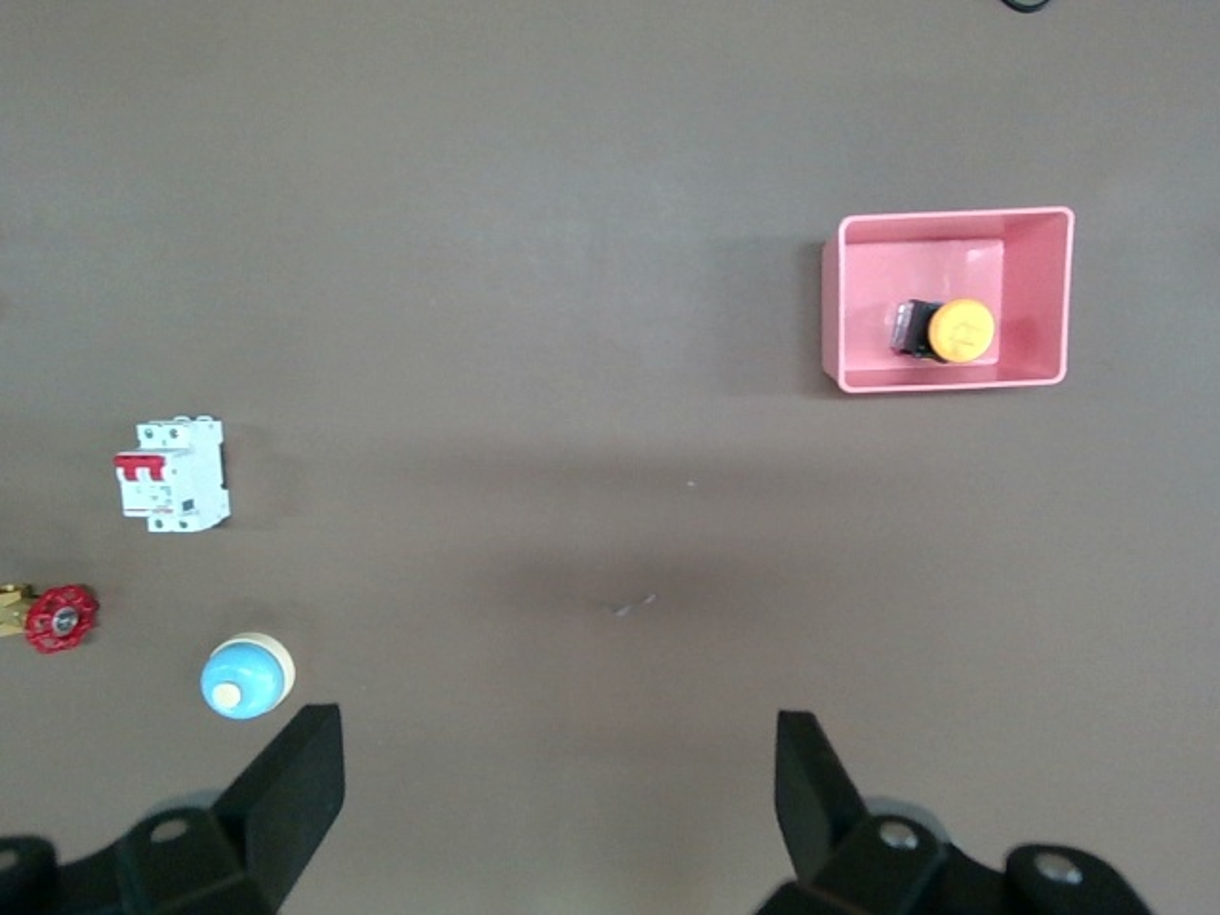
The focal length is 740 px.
Prompt: Which side of the frame should the arm head for if it wants to avoid the pink box near (x=1005, y=258): right or left?
Response: Left

Prompt: If the pink box near (x=1005, y=258) is the target, which direction of camera turn would worsen the aim, right or left?
Response: Left

